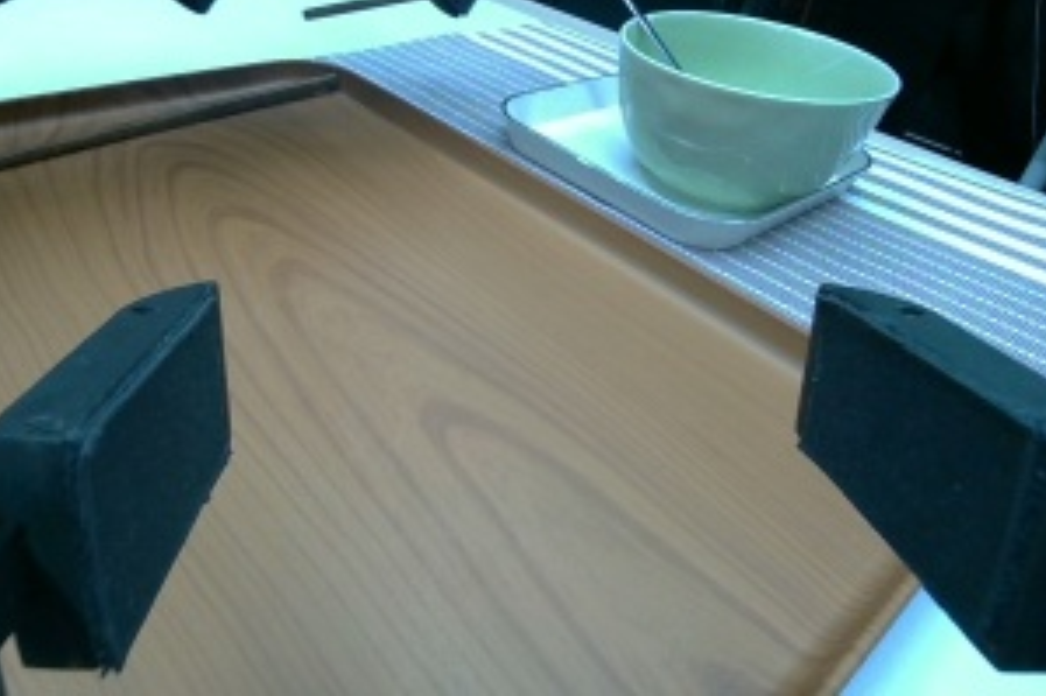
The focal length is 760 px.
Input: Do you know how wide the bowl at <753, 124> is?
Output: 10.4cm
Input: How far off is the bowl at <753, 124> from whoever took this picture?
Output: 30.3cm
